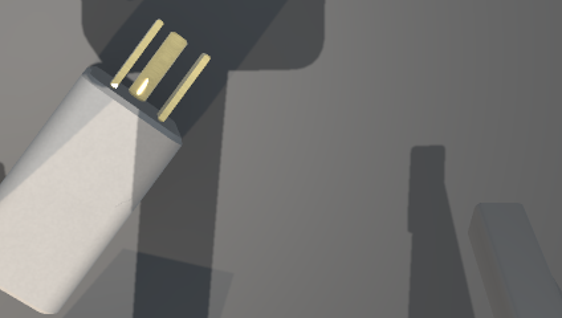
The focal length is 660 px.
Input: What's the depth to the plug at (78,180)? Use m.
Output: 0.137 m.
Input: distance the spot at (267,77) and the plug at (78,180)
Use m.
Output: 0.057 m.
Input: Calculate the distance from the spot at (542,21) to the spot at (538,229). Use m.
Output: 0.061 m.
Input: Straight-line distance, the spot at (345,206) to the spot at (426,151)? Use m.
Output: 0.027 m.
Input: Work out how far the spot at (426,151) is from the camera's viewpoint. Use m.
Output: 0.186 m.
Input: Please compare the spot at (154,123) and the spot at (538,229) and say which is nearer to the camera.
Output: The spot at (154,123).
Input: Judging from the image, how far is the spot at (378,110) from the spot at (154,123)? Use m.
Output: 0.067 m.
